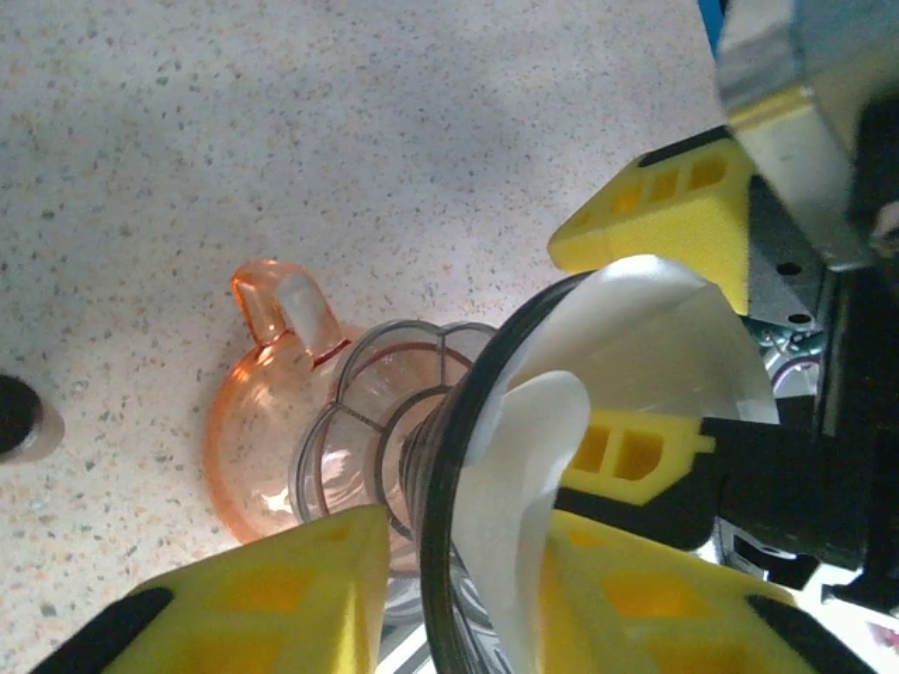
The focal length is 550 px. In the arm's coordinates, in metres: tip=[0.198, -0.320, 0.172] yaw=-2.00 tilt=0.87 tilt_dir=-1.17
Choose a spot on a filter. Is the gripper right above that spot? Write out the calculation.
Filter: pixel (660, 339)
Spot straight below the gripper: (456, 537)
Gap right in the picture ≈ 0.053 m
Gap up in the picture ≈ 0.038 m
Picture right, in the arm's axes = (cos(yaw), sin(yaw)) = (cos(-2.00), sin(-2.00)) = (-0.416, -0.909)
Picture up, in the arm's axes = (-sin(yaw), cos(yaw)) = (0.909, -0.416)
Move = gap right × picture right + gap up × picture up = 0.053 × (-0.416, -0.909) + 0.038 × (0.909, -0.416) = (0.012, -0.064) m
New position = tip + move = (0.198, -0.320) + (0.012, -0.064) = (0.210, -0.384) m
Length of the move = √(0.012² + (-0.064)²) = 0.065 m
Lined up (within 0.02 m)? 0.065 ≥ 0.02, so no
